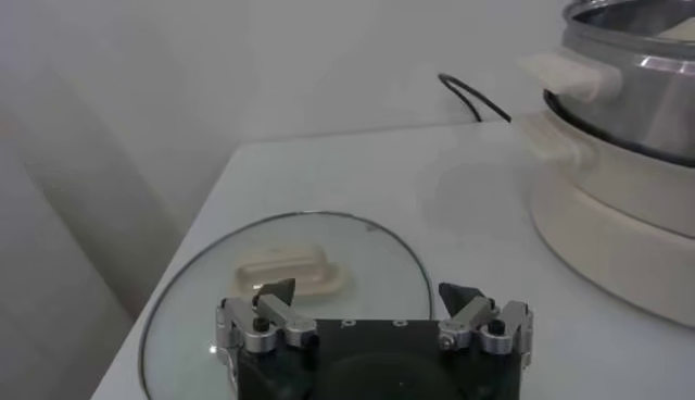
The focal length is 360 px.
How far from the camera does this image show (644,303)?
0.304 meters

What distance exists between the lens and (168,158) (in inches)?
26.46

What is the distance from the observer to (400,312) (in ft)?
1.094

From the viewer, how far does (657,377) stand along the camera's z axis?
0.270 meters

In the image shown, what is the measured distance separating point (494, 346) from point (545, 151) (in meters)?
0.215

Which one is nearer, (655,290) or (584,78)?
(584,78)

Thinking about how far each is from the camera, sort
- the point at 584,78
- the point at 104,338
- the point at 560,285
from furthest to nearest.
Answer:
the point at 104,338
the point at 560,285
the point at 584,78

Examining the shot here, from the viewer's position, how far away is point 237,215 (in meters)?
0.490

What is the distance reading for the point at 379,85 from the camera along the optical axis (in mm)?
614

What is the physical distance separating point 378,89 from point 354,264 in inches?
13.84

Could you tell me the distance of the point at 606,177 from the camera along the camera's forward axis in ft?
0.948

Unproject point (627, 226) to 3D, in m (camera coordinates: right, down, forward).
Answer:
(0.228, 0.021, 0.291)

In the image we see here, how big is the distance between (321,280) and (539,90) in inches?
21.25

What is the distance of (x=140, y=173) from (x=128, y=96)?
0.495 ft

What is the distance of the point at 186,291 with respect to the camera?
14.95 inches

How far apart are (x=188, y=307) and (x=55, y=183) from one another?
54.4cm

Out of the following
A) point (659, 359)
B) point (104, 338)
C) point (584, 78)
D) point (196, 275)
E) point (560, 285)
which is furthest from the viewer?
point (104, 338)

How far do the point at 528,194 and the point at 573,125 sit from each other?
0.605 ft

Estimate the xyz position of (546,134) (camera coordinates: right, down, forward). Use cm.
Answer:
(17.8, -6.1, 32.1)

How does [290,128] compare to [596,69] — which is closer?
[596,69]

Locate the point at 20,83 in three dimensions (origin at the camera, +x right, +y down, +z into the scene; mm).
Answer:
(-544, -195, 585)

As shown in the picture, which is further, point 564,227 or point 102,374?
point 102,374

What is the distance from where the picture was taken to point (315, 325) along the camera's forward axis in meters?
0.159
